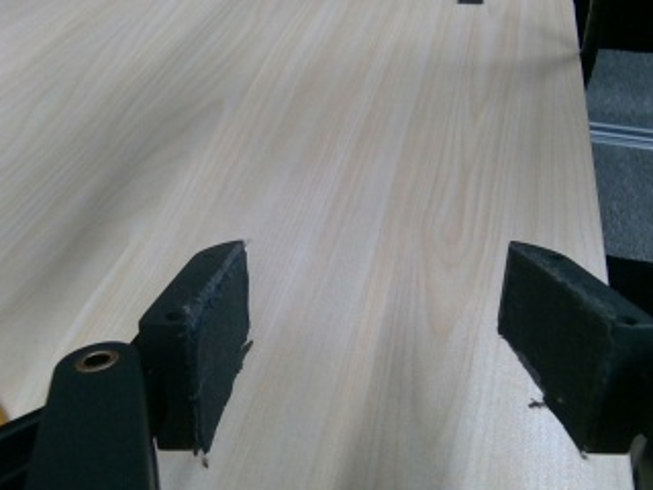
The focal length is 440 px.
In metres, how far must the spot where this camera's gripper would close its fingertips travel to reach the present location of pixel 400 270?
0.096

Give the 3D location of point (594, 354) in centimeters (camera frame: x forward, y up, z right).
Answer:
(7.1, -1.8, 4.4)

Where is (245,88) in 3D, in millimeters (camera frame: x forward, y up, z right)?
(314, 110, -57)

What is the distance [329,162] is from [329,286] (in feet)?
0.283

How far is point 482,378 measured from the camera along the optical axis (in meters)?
0.172

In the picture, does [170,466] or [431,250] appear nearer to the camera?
[170,466]

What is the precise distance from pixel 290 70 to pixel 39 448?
1.022 ft

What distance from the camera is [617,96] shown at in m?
1.378

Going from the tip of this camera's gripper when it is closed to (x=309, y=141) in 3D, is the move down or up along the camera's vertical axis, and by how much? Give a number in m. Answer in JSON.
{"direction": "up", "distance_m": 0.070}

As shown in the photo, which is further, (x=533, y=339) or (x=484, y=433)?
(x=484, y=433)

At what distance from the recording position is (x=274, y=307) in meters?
0.200

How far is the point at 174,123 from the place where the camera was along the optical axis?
0.961 ft

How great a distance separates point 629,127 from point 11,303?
5.056ft

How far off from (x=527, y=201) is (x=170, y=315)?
206 millimetres

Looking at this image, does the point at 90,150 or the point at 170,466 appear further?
the point at 90,150

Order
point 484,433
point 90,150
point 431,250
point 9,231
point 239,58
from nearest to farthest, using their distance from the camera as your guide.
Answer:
point 484,433, point 431,250, point 9,231, point 90,150, point 239,58

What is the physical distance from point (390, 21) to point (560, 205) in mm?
224

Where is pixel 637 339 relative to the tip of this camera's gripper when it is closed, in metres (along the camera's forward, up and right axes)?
(-0.047, -0.007, 0.036)

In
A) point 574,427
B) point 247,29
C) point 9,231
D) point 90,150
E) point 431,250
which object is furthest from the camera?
point 247,29

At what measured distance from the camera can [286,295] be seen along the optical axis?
0.203 metres

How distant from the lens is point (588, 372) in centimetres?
7.2

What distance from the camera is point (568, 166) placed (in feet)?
0.797

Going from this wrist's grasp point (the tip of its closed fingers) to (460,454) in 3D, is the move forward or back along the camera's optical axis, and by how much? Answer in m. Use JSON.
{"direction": "forward", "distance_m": 0.042}

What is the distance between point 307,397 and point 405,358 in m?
0.042

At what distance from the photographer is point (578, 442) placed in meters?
0.075

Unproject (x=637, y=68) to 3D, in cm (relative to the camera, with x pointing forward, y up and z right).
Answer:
(146.8, 60.0, 105.8)

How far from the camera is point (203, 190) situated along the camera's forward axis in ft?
0.823
